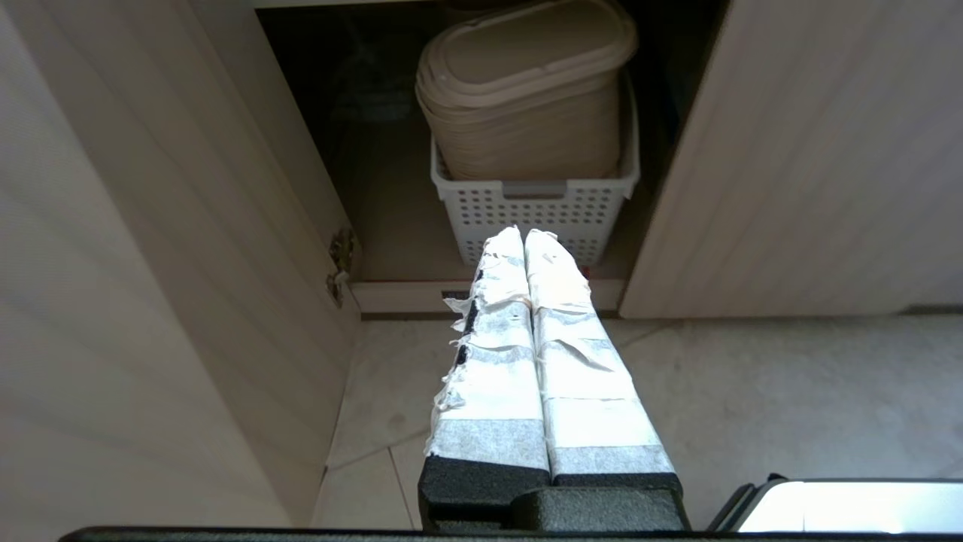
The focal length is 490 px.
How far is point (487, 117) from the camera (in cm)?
53.4
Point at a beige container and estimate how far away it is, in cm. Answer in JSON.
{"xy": [516, 89], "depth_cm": 51.5}
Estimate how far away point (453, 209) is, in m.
0.642
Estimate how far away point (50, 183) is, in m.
0.274
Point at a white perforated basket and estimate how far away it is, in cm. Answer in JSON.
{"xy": [569, 208], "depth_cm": 62.9}
